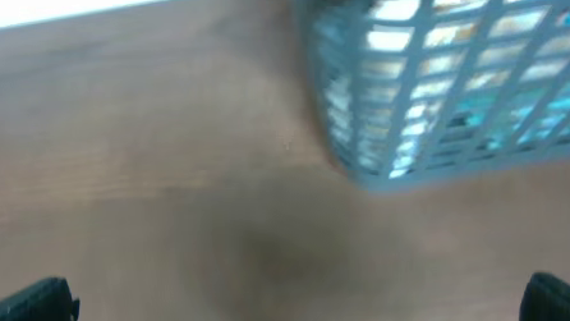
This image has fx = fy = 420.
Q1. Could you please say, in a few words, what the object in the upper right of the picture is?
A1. A blue-grey plastic basket

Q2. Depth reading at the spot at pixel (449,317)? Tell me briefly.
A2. It's roughly 345 millimeters from the lens.

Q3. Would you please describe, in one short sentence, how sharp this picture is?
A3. The picture is quite blurry, with soft edges throughout.

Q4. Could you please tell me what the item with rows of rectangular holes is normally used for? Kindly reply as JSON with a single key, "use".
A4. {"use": "holding and storing or carrying items"}

